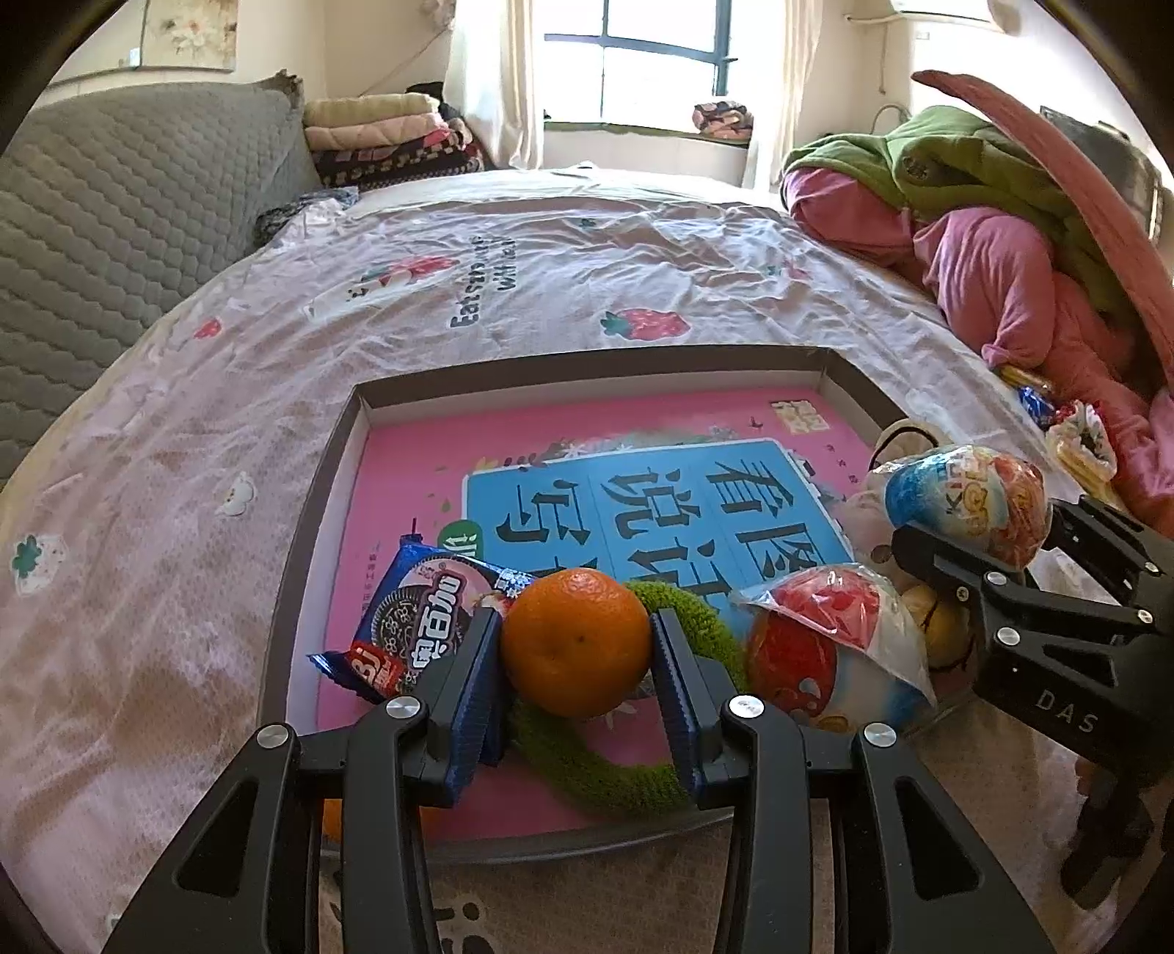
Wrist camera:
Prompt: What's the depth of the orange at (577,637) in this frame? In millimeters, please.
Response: 103

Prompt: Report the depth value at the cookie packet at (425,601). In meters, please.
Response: 0.138

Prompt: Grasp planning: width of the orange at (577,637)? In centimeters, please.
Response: 3.7

